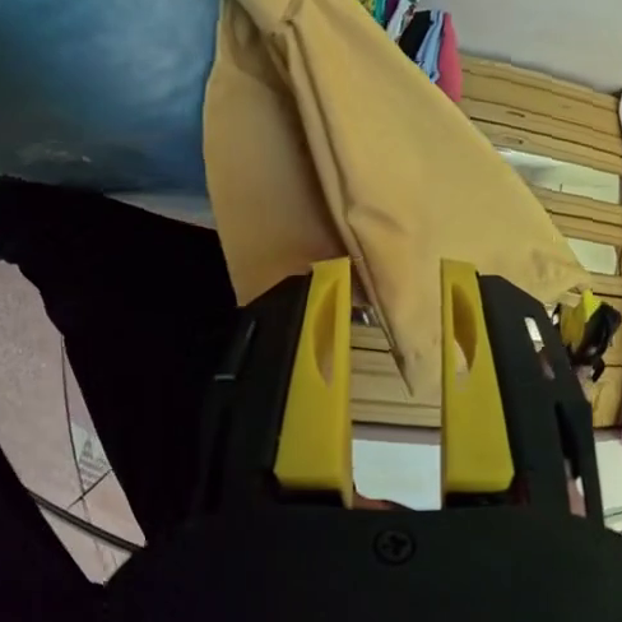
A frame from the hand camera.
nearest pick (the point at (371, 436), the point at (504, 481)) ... point at (504, 481)
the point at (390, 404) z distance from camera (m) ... 1.75
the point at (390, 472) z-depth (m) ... 1.67
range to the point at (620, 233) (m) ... 1.38
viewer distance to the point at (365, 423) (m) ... 1.79
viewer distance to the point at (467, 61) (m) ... 1.40
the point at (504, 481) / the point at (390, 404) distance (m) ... 1.78
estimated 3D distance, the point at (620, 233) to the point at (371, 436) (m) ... 1.71
